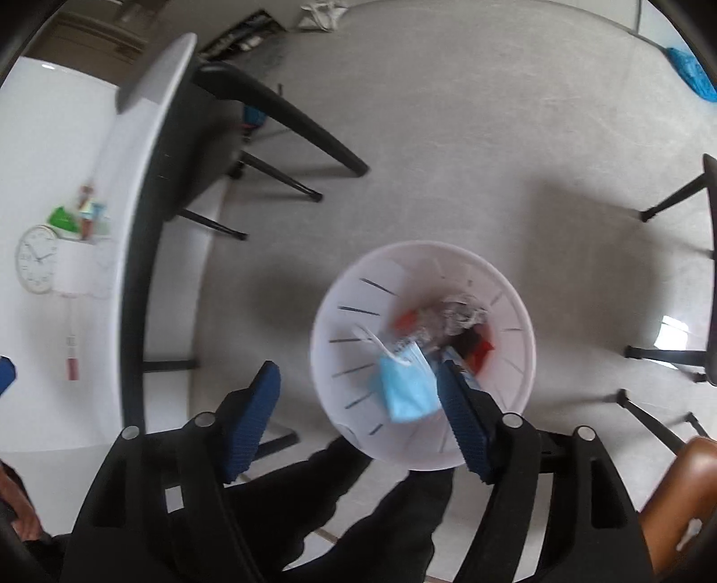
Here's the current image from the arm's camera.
What's the depth of the point at column 467, row 76 in this frame?
Answer: Approx. 76.1 cm
What is the depth value of the point at column 212, row 318?
Answer: Approx. 125.1 cm
From the camera's point of view, is the point at column 299, row 166 or the point at column 460, row 309 farther away?
Answer: The point at column 299, row 166
dist the point at column 453, row 314 to the point at column 514, row 106?
Answer: Approx. 83.4 cm
Give the depth of the point at column 514, row 106 relative to the camera.
Answer: Approx. 68.7 cm
Tell me how far it is between the point at column 212, row 318 and the point at column 467, row 76.
Answer: Approx. 158.9 cm
